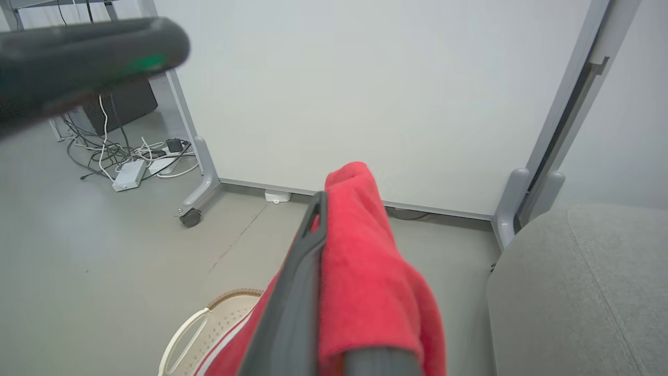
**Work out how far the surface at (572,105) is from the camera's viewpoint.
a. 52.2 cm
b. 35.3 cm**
a

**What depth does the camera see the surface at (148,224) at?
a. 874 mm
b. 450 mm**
a

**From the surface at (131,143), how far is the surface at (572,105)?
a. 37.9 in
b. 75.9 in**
b

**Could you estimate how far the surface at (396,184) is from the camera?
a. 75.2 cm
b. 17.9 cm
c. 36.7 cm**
a

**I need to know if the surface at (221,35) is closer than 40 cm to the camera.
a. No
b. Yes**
a

